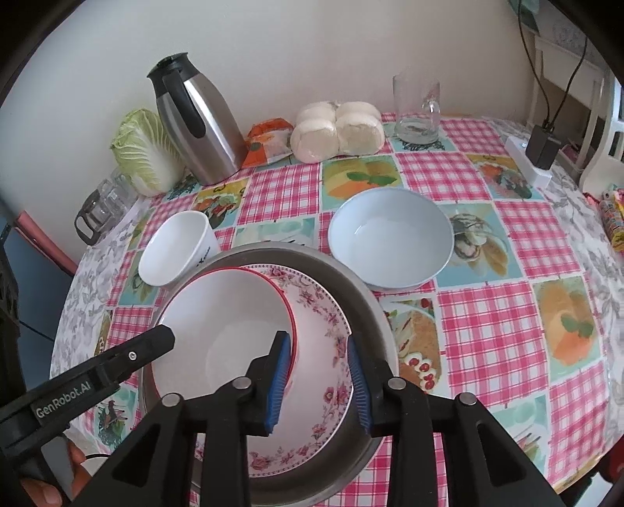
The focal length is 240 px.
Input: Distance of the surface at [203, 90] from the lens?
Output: 27.8 cm
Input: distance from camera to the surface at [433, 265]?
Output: 18.9 cm
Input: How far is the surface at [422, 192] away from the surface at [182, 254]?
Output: 35.1 cm
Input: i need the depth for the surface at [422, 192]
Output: 28.3 cm
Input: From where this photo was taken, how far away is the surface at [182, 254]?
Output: 31.7 cm
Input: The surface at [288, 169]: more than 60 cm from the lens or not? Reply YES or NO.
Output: NO
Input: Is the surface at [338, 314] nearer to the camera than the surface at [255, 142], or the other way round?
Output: the surface at [338, 314]
